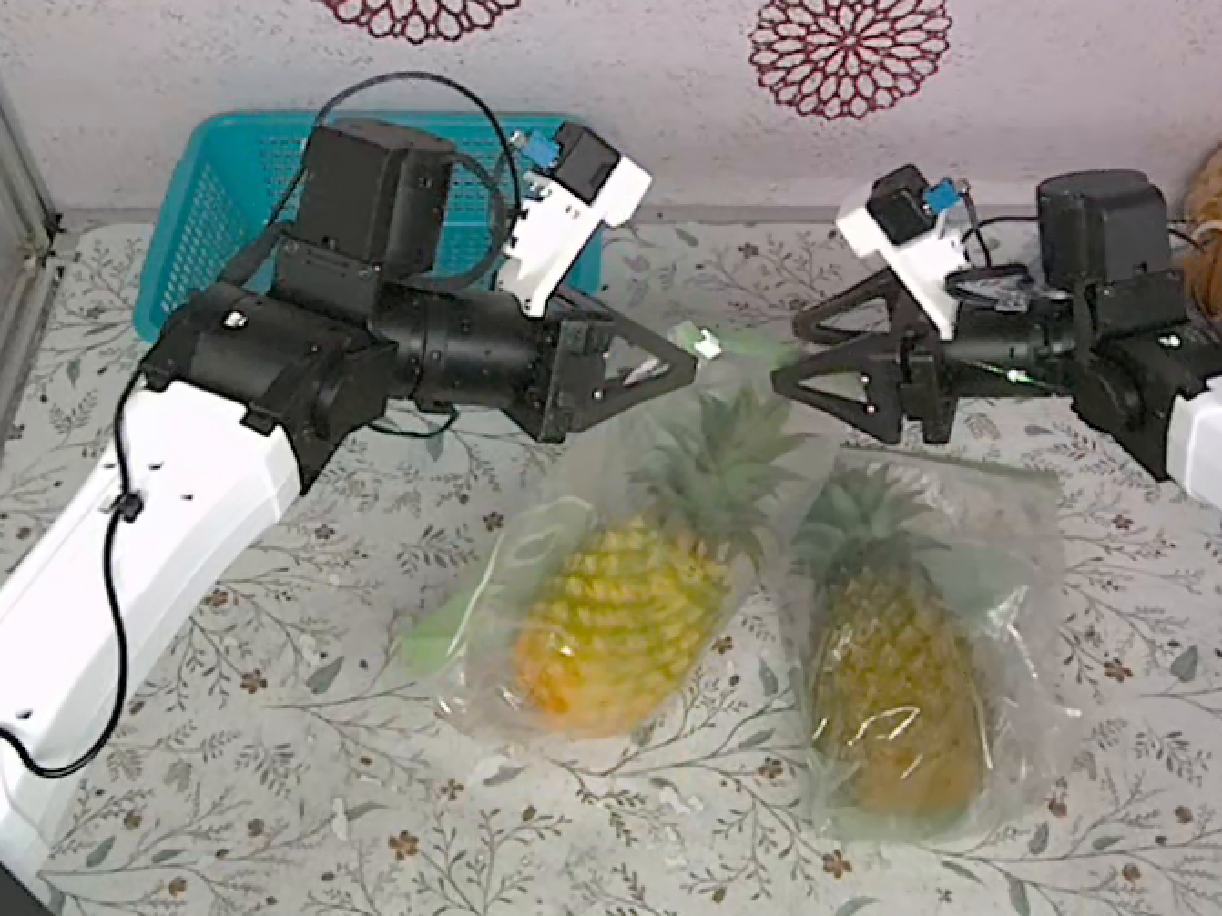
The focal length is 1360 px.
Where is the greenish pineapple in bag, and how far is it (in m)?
(898, 643), 0.856 m
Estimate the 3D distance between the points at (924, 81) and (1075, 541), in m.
0.42
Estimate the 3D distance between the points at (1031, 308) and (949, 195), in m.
0.09
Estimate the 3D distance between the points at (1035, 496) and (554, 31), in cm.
54.3
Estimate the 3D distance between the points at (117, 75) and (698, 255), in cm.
52.5
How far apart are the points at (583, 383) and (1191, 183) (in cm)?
82.6
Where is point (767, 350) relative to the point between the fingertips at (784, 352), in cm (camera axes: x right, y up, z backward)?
-1.2, 0.1, 2.1
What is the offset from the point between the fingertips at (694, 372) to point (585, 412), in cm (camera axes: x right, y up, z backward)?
-5.6, -1.9, 4.4
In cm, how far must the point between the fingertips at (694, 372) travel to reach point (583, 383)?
9.4
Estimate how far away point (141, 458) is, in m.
0.51
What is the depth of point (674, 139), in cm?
122.5
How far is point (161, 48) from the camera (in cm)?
113.6
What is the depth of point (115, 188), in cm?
125.7
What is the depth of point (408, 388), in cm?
63.1
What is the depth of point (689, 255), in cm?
121.8
